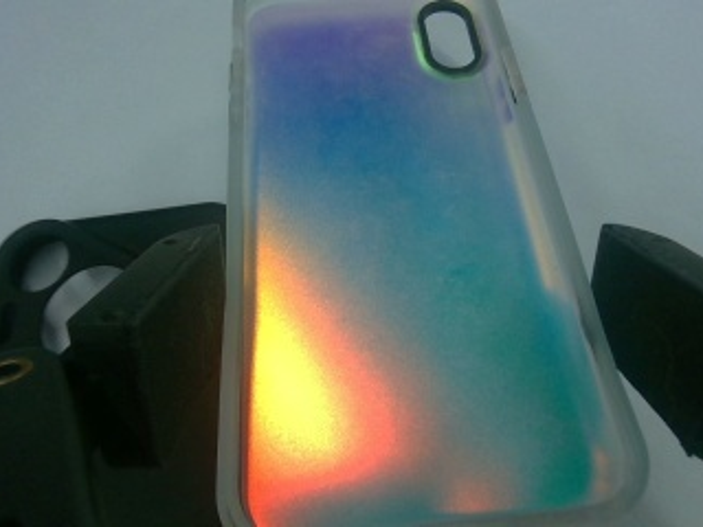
> What distance is the black phone case at (29,275) from the camera at?
approximately 5.8 in
> Does the point at (34,253) sit beyond the 10 in mark from the camera?
no
> Depth of the point at (622,91) from the viewer?
approximately 6.0 in
> What's nearer the camera in this picture, the point at (543,51) or the point at (572,218)?
the point at (572,218)
